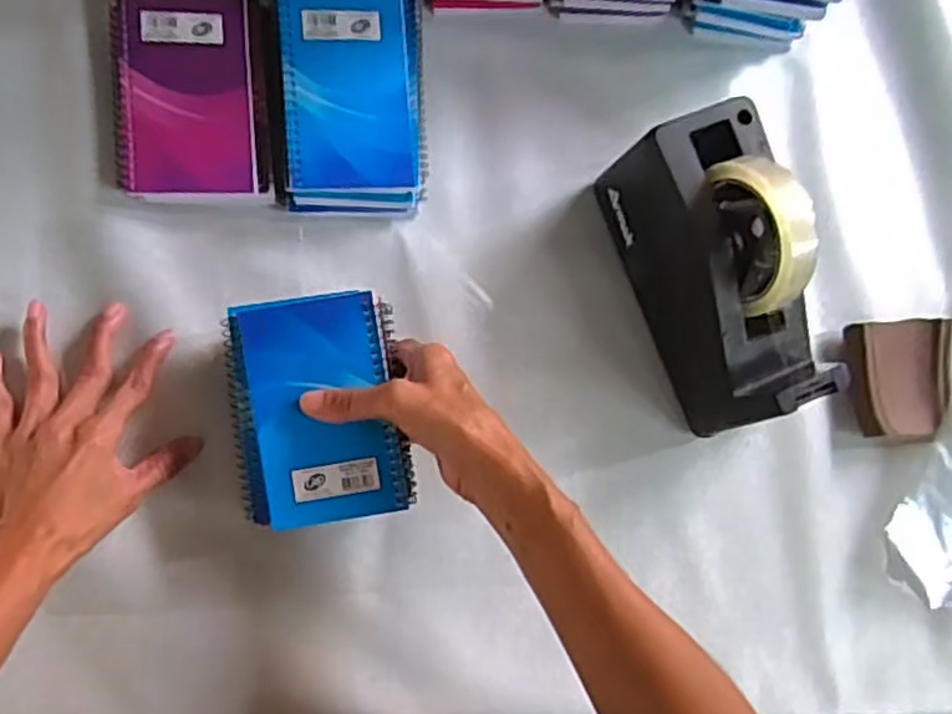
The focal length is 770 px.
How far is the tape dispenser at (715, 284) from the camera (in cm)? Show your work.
Edge pixels: (667, 121), (786, 415)
Physical size ≈ 20.8 cm
Apparent size = √((786 - 667)² + (415 - 121)²) = 317 px
Depth = focal length × physical size / apparent size = 770 × 20.8 / 317 = 50.5 cm
